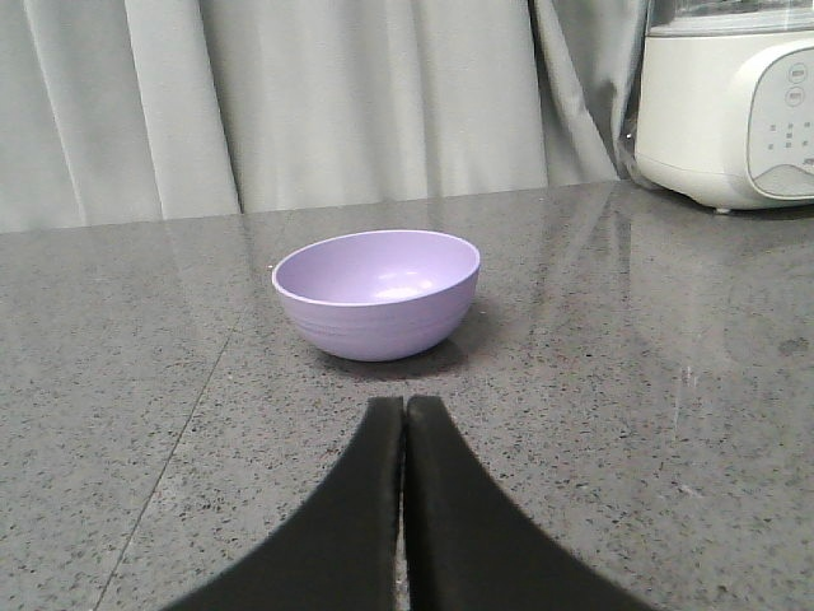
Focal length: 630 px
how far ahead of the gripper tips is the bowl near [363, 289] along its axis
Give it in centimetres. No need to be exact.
33cm

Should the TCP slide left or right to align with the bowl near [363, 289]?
Left

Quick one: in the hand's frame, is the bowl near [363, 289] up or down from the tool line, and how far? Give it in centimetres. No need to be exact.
10cm down

